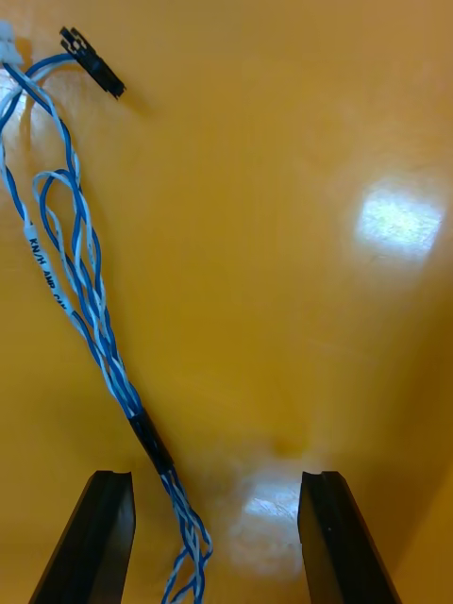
Prompt: distance from camera to the spot at pixel (415, 432)? Tell me briefly.
Response: It's about 0.115 meters away.

Prompt: What distance separates the spot at pixel (288, 214) from the camera? Tell me briefly.
Response: I'd say 0.097 meters.

Prompt: Depth reading at the spot at pixel (57, 310)? Tell me briefly.
Response: Somewhere near 0.099 meters.

Prompt: In three-dimensional space, how far apart are the spot at pixel (103, 392) and the spot at pixel (243, 77)? Tell me briefly.
Response: I'd say 0.090 meters.

Prompt: For this image, determine the depth of the spot at pixel (243, 77). Tell me briefly.
Response: Approximately 0.089 meters.

